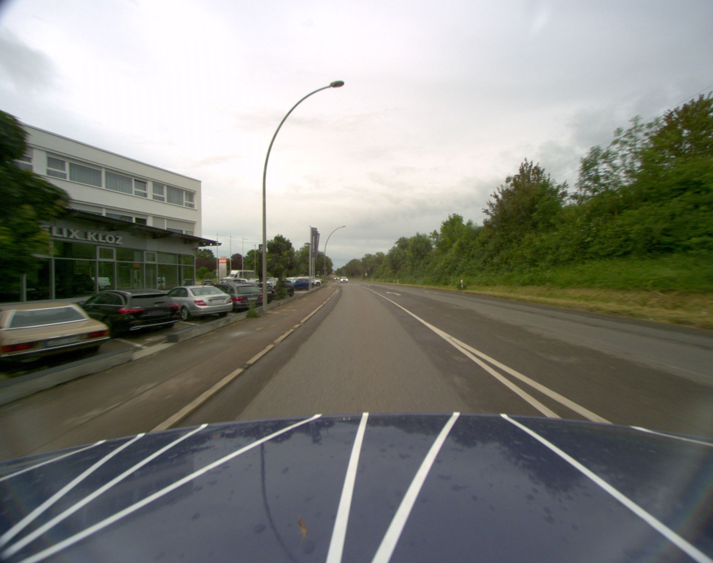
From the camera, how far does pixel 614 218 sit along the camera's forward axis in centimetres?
1272

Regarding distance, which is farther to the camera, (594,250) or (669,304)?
(594,250)

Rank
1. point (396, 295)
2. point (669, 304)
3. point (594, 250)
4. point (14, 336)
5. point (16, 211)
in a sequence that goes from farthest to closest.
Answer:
1. point (396, 295)
2. point (594, 250)
3. point (669, 304)
4. point (14, 336)
5. point (16, 211)

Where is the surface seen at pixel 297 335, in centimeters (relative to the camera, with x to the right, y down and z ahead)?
(-175, 161, 814)

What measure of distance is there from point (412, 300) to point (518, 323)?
8.73 m

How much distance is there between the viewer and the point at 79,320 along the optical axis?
7149mm

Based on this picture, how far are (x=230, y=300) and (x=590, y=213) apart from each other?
18523mm

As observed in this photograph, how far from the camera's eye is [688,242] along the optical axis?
925 centimetres

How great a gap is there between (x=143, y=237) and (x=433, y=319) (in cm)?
2186

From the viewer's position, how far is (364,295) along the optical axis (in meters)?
23.7

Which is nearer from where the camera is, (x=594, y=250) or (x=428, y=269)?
(x=594, y=250)

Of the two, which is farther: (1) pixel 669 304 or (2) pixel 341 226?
(2) pixel 341 226

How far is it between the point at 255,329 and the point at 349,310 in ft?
18.7

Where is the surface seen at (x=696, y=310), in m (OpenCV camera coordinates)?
(10.18, 0.87, 7.63)

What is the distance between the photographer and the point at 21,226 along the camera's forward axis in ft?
15.6

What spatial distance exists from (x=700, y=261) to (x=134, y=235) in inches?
1153

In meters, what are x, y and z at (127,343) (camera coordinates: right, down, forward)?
(-7.02, 1.91, 8.58)

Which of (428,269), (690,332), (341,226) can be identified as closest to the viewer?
(690,332)

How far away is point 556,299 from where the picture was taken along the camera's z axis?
1308cm

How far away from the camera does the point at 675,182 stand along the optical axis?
406 inches

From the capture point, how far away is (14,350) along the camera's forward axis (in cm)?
567

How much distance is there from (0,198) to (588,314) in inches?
621

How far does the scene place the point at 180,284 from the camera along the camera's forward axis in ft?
81.6
